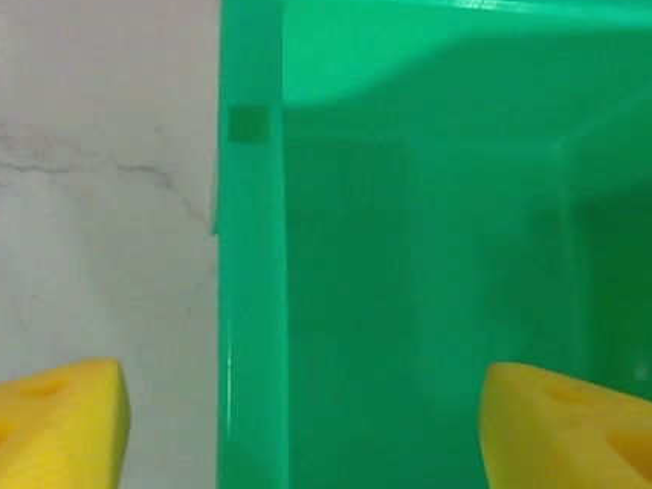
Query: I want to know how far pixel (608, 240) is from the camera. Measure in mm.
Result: 195 millimeters.
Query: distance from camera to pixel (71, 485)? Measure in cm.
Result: 7.6 centimeters.
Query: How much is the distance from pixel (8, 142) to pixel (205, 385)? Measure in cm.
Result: 10.1 centimeters.
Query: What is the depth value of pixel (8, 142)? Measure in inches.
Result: 7.4 inches.
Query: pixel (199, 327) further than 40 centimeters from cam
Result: No.
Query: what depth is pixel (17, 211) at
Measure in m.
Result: 0.185 meters.
